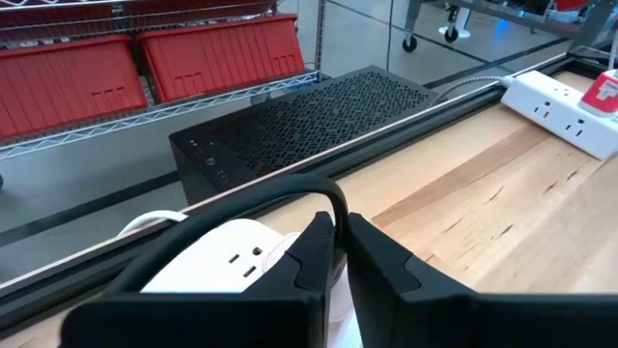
If the gripper picked up the perforated black box located at x=233, y=149, would it bring it closer to the camera or farther from the camera to place it at the power strip located at x=539, y=97?
[1] farther
[2] closer
=> 2
Left or right: which way does the power strip located at x=539, y=97 travel to reach the perforated black box located at x=233, y=149 in this shot?
[1] right
[2] left
=> 2
In the camera frame, which vertical direction should the end effector take to reach the power strip located at x=539, y=97: down or up?
[1] down
[2] up
=> 2
